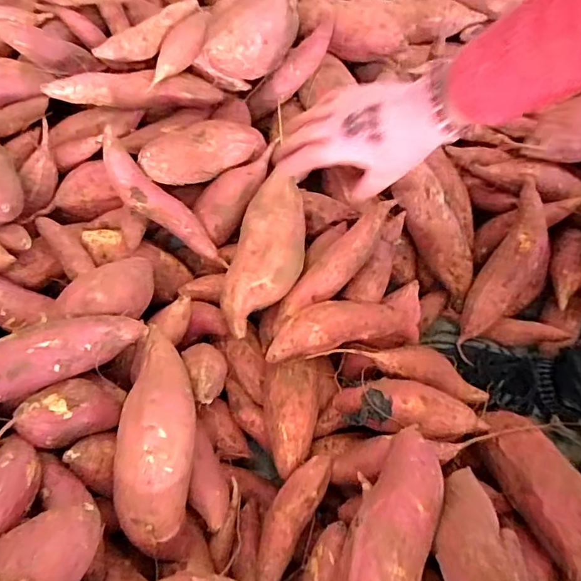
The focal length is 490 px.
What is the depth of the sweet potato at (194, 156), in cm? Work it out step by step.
Endpoints: (144, 171), (260, 132)
Real span ≈ 13.8 cm
Apparent span = √((260 − 144)² + (171 − 132)²) = 122 px
Distance from the camera = focal length × real span / apparent span = 490 × 13.8 / 122 = 55.4 cm
